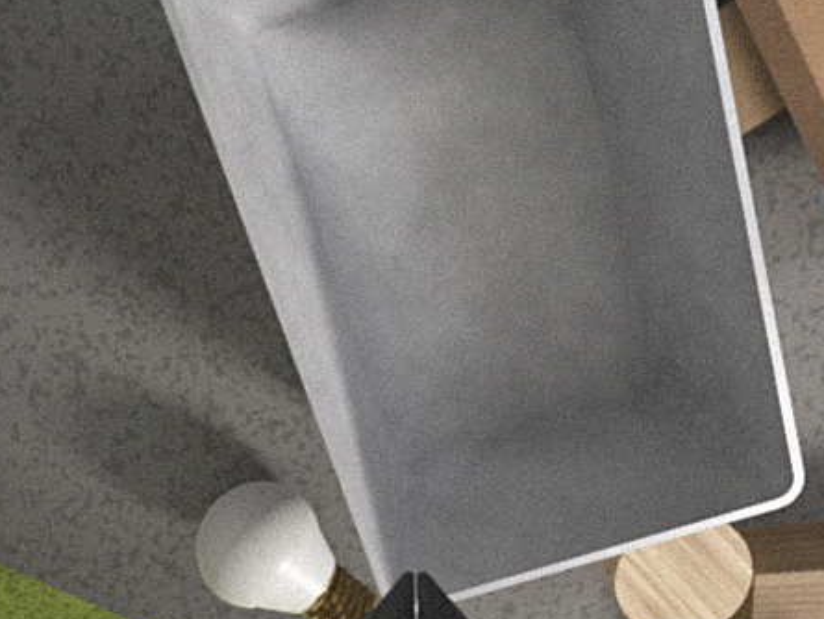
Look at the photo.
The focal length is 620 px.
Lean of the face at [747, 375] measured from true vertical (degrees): 0 deg
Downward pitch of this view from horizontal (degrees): 79 deg
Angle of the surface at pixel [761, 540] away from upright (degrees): 0 deg
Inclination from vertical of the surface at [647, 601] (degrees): 90 deg
